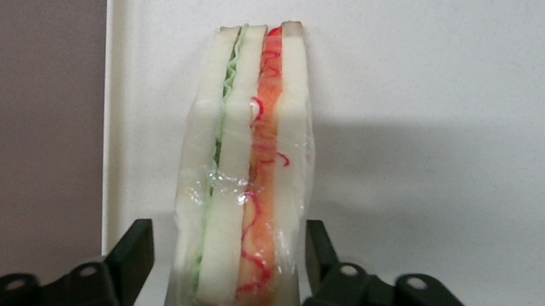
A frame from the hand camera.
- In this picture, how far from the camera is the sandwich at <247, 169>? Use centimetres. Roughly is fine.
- 13 cm
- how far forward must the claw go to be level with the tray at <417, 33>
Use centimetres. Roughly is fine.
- 5 cm
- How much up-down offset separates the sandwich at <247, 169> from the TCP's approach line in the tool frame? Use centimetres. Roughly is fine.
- 4 cm up
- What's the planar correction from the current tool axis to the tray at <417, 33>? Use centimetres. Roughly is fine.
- 10 cm to the right; 9 cm up
